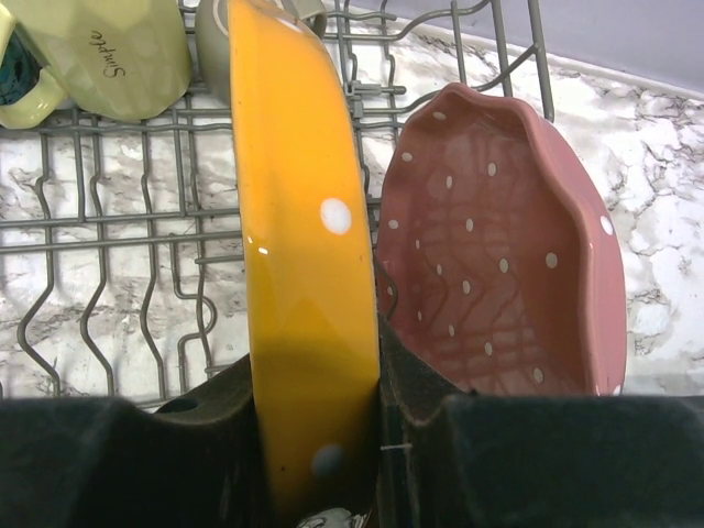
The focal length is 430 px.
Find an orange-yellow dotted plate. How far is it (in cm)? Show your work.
Location: (311, 305)
Edge pixels: (246, 262), (371, 253)
Span in the image = √((371 − 246)² + (262 − 253)²) = 125 px
Real span ≈ 2.3 cm
Distance from the camera = focal length × real span ÷ span in the image = 430 × 2.3 ÷ 125 = 7.9 cm
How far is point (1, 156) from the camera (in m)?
0.261
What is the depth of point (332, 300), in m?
0.078
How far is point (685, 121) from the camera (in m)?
0.396
